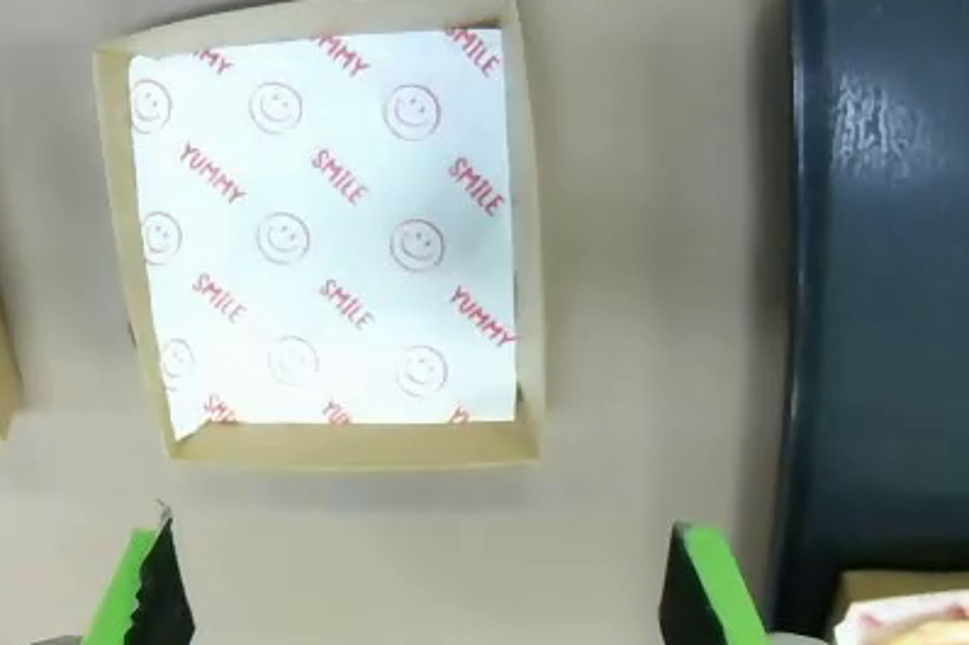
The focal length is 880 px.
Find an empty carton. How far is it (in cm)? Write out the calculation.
Location: (334, 222)
Edges: (304, 0), (350, 468)
Size in the image = √((350 − 304)² + (468 − 0)²) = 470 px
Actual size ≈ 15.6 cm
Depth = focal length × actual size ÷ size in the image = 880 × 15.6 ÷ 470 = 29.2 cm
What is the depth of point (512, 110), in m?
0.263
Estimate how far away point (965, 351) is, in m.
0.261
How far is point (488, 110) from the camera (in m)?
0.267
